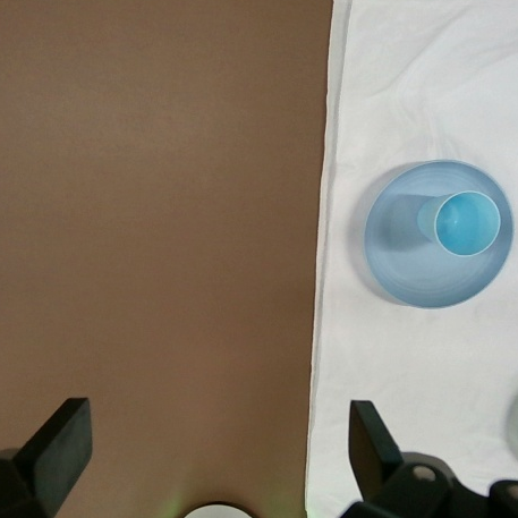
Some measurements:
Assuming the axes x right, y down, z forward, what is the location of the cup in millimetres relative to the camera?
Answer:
(272, -45, 545)
